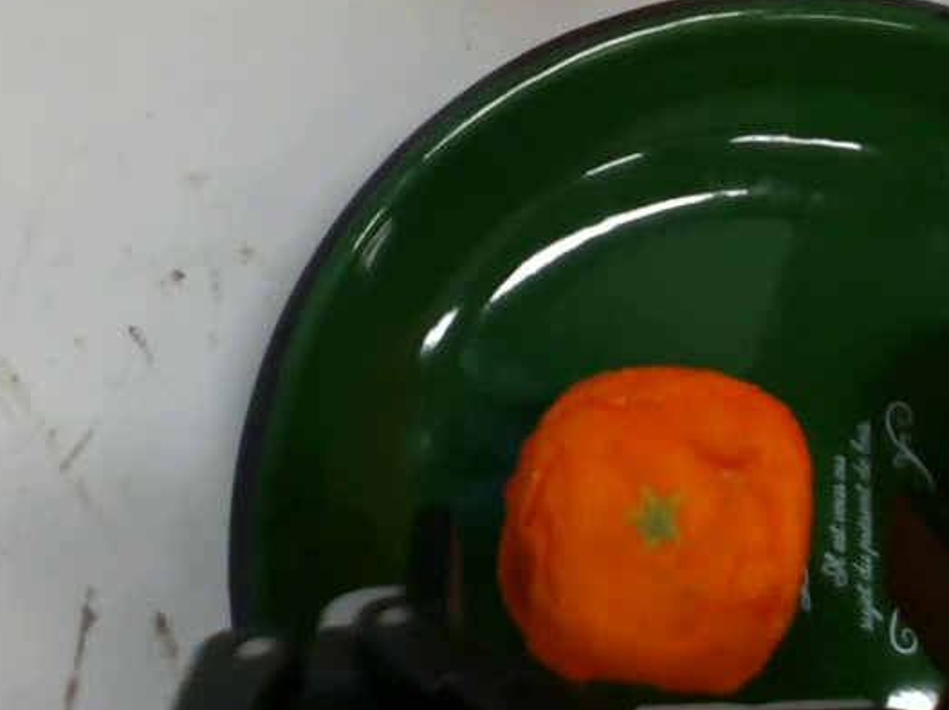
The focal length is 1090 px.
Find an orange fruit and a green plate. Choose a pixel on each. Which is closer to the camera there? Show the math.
Orange fruit: at (659, 492), depth ≈ 17.6 cm
Green plate: at (794, 193), depth ≈ 24.4 cm
Depths: 17.6 < 24.4
Closer: orange fruit
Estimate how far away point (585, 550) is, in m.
0.176
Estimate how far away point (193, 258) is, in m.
0.255
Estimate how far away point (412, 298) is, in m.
0.230
